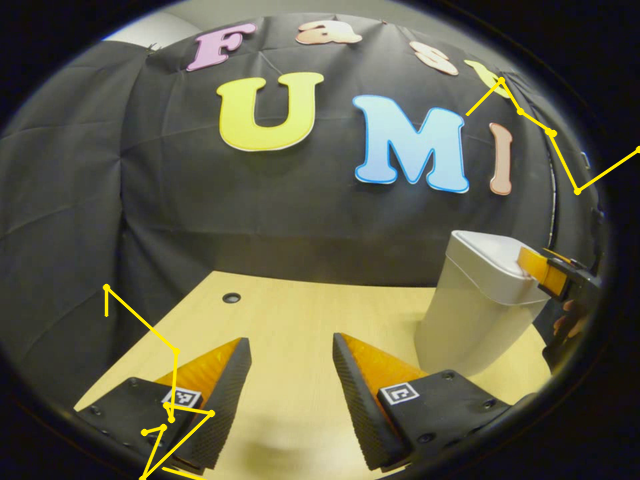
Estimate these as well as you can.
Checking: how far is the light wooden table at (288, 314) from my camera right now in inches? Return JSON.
{"value_in": 20.6}
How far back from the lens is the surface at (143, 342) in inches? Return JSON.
{"value_in": 12.0}
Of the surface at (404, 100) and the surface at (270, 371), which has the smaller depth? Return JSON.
{"value": "surface at (270, 371)"}
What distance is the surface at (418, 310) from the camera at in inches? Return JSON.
{"value_in": 22.1}
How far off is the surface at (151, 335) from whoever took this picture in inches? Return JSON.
{"value_in": 13.1}
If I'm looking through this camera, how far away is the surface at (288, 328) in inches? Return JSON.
{"value_in": 18.5}
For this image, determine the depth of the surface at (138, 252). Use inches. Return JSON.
{"value_in": 27.5}
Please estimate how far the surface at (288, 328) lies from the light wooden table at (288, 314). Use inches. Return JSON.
{"value_in": 2.3}
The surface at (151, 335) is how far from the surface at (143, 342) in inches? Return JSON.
{"value_in": 1.2}
